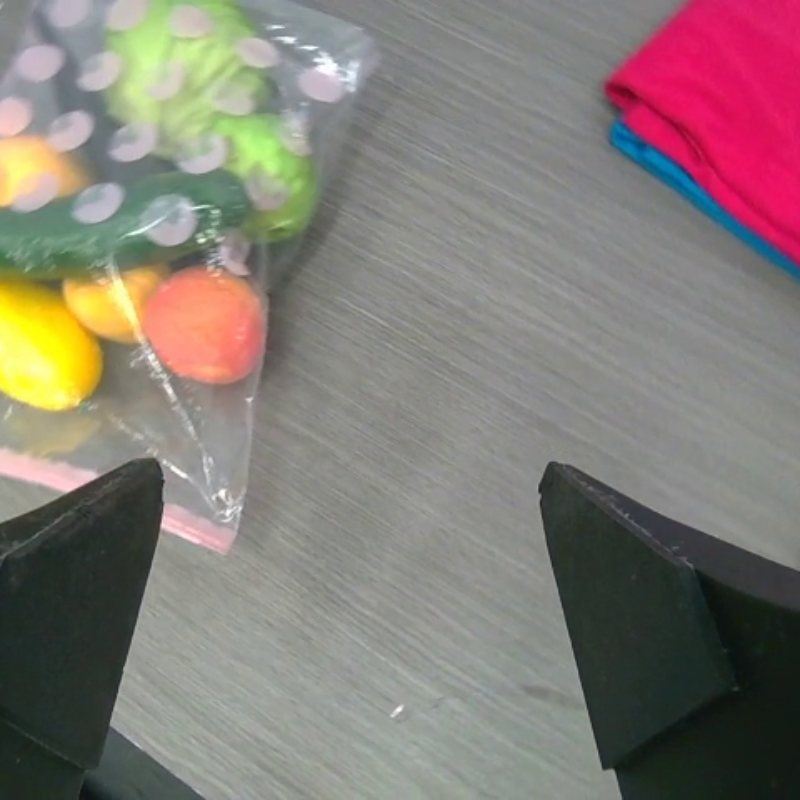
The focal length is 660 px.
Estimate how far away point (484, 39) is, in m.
0.452
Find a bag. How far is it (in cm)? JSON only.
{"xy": [109, 200], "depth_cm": 32.0}
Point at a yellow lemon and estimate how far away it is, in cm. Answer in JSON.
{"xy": [10, 344], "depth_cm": 34.9}
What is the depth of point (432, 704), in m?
0.357
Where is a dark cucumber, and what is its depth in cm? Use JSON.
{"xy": [75, 225], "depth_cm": 31.8}
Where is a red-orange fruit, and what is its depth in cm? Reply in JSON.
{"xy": [205, 322], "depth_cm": 34.0}
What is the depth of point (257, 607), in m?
0.372
